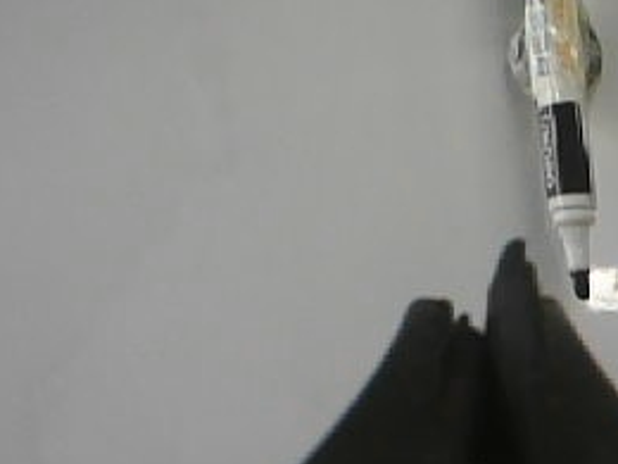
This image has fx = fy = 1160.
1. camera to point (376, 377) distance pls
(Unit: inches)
It's about 4.3 inches away.
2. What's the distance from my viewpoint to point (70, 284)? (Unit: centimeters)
Roughly 38.0 centimeters.
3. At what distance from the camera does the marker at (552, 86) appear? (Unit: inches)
Its depth is about 13.4 inches.
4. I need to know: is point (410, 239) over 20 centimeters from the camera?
Yes
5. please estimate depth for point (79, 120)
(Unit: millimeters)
It's roughly 387 millimeters from the lens.
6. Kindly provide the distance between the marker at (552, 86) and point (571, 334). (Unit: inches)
approx 9.3 inches
